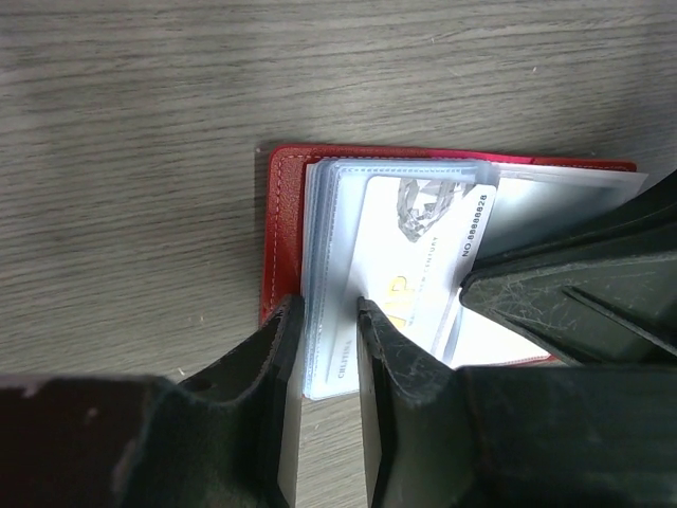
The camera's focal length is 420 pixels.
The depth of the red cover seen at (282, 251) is 14.0 cm.
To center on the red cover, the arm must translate left.
